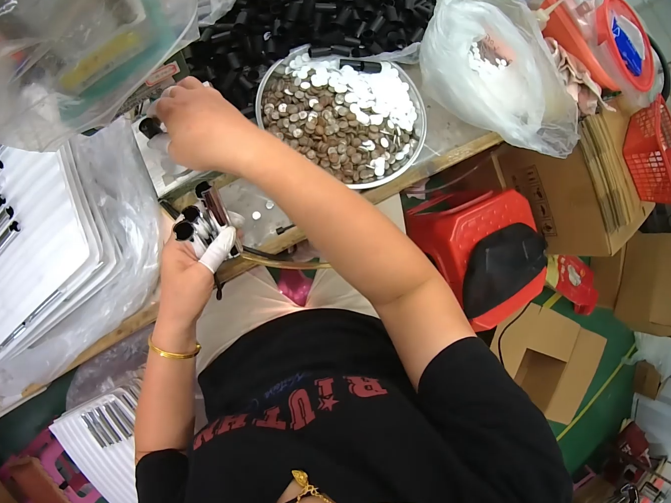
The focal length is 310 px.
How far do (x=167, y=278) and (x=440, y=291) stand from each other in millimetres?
261

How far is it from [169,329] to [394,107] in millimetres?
396

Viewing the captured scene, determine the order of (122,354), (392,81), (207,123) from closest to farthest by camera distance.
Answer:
(207,123) < (392,81) < (122,354)

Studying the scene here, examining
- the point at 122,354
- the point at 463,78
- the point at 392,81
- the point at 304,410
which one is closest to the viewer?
the point at 304,410

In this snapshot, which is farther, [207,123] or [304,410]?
[304,410]

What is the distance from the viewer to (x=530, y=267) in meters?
0.59

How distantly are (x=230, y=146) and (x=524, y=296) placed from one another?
0.73m

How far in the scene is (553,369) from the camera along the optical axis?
93.9 cm

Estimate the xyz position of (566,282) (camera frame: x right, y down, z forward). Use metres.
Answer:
(1.053, 0.122, 1.107)

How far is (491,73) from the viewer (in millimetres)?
438

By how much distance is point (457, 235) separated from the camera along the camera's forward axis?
2.092 feet

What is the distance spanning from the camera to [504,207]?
0.66m

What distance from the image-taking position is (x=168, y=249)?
262 mm

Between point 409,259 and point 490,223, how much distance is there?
18.83 inches

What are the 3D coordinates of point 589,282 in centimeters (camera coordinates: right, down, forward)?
(127.8, 12.6, 114.3)

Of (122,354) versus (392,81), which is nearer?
(392,81)

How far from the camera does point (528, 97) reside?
1.283 ft

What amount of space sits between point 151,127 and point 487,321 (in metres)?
0.72

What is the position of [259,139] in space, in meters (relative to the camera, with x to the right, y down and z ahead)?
(-0.058, -0.089, 0.227)

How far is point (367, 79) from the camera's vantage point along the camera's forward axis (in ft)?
1.25

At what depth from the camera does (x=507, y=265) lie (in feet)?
1.92

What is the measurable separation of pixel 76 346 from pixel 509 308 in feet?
2.81

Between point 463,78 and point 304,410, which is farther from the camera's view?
point 463,78
